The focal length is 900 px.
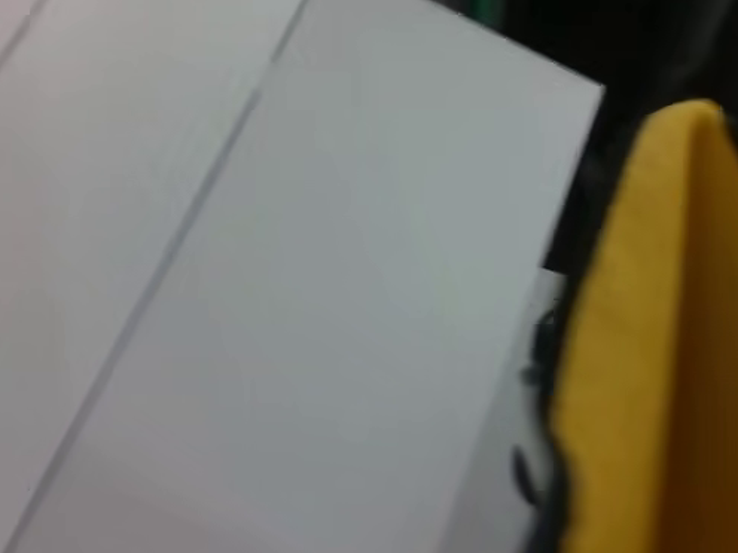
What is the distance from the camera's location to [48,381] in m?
0.782

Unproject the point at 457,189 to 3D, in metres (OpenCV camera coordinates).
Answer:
(0.099, -0.098, 1.014)

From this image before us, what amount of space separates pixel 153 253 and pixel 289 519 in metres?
0.291

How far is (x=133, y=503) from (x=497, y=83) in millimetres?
631

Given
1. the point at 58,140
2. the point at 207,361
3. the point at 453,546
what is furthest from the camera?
the point at 453,546

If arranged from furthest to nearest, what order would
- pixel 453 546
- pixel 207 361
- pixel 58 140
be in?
pixel 453 546
pixel 207 361
pixel 58 140

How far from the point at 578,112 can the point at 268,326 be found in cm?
48.8

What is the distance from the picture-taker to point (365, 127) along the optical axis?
3.315 ft

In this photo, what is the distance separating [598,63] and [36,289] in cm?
280.9

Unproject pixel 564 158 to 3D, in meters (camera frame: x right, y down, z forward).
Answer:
(0.233, -0.141, 1.073)

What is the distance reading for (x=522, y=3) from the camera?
3.151 metres

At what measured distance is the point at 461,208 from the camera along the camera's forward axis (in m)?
1.004

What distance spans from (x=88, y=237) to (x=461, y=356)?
38.5cm

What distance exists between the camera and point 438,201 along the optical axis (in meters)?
0.999

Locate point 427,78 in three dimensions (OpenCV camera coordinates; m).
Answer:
(0.069, -0.233, 1.064)

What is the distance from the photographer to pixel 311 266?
0.924m

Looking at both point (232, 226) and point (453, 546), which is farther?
point (453, 546)

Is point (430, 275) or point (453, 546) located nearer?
point (430, 275)

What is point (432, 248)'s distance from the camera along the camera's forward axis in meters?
0.973

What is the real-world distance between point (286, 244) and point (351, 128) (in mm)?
166

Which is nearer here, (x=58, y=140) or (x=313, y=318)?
(x=58, y=140)

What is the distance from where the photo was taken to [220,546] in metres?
0.810

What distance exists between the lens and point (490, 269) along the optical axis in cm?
98.4
